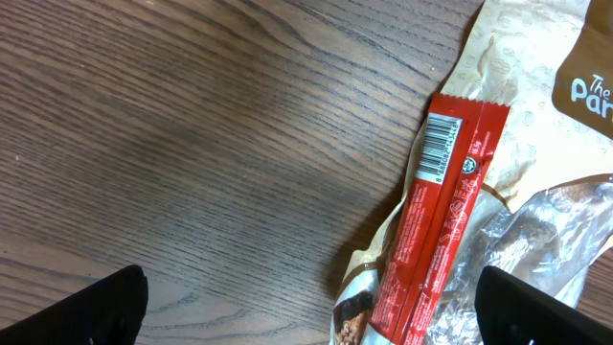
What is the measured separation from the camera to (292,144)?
16.0 cm

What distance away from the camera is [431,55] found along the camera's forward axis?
153 mm

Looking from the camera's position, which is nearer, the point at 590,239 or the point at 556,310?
the point at 556,310

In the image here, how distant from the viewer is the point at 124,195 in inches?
6.38

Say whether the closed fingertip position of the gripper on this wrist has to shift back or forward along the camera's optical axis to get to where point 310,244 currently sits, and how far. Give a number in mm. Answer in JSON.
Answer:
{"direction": "forward", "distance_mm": 80}

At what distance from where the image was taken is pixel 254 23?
145mm

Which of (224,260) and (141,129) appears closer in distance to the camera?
(141,129)

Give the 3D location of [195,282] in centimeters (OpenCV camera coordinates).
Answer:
(-6.4, 6.2, 17.7)

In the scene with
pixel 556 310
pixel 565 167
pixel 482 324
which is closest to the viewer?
pixel 556 310

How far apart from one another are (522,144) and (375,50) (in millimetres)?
81

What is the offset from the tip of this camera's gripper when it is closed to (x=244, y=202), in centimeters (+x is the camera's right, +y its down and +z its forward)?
(-3.3, -1.8, 7.2)

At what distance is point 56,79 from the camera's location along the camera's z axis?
0.146 m

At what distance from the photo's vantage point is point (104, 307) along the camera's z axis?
0.072 meters

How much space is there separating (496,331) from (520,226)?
0.097 m

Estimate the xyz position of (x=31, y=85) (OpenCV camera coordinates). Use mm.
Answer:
(-131, -42, 146)

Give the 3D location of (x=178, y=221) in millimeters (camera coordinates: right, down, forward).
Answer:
(-70, 26, 167)

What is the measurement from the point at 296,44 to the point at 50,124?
126 millimetres

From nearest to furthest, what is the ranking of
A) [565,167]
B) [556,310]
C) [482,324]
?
[556,310] → [482,324] → [565,167]

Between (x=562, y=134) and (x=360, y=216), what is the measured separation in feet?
0.333

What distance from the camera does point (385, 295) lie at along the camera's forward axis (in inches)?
6.36

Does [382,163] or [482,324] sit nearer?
[482,324]

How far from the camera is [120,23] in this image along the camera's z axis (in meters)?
0.142

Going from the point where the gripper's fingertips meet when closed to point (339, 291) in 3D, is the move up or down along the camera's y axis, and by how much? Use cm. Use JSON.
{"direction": "down", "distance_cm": 2.9}

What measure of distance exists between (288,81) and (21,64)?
124 mm

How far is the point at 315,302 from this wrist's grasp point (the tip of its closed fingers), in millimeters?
100

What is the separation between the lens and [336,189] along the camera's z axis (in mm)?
168

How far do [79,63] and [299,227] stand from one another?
0.439 feet
